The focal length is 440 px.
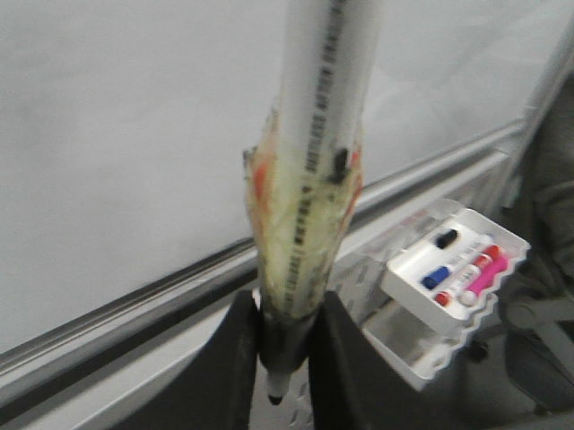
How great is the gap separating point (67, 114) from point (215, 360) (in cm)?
7.4

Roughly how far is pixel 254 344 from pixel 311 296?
0.055ft

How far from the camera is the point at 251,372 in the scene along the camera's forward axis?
8.0 centimetres

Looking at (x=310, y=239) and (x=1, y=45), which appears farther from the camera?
(x=1, y=45)

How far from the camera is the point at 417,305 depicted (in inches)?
16.20

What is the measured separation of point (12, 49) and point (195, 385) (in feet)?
0.262

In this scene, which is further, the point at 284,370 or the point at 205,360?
the point at 284,370

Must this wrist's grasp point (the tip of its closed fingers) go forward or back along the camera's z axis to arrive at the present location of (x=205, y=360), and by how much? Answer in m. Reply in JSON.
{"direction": "back", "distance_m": 0.038}

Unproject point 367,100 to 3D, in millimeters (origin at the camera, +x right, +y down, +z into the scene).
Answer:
(41, -50, 228)

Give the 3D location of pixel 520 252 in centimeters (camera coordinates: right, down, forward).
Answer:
(26.8, 6.3, 51.3)

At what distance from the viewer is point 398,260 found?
0.440m

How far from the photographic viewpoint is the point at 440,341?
462 millimetres

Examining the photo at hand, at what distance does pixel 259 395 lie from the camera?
355 millimetres

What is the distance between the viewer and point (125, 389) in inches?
7.34

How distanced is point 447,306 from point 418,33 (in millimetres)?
276

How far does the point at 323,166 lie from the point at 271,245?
0.060ft

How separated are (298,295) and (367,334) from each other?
1.355 feet

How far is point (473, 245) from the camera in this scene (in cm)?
51.2

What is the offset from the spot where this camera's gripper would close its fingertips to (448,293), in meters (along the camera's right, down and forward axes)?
(0.155, 0.059, 0.310)

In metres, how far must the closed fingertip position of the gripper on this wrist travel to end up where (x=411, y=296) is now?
0.326

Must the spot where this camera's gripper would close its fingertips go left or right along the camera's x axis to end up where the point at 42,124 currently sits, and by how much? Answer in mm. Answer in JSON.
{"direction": "left", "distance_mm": 59}

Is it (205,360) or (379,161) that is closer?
(205,360)

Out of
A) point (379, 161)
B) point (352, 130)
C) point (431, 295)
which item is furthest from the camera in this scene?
point (431, 295)

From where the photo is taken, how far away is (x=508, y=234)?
0.530 meters

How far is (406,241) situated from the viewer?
44.4cm

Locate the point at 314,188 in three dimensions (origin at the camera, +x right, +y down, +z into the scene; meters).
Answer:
(0.004, -0.001, 0.064)

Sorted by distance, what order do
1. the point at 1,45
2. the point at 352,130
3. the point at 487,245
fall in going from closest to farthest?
the point at 352,130
the point at 1,45
the point at 487,245
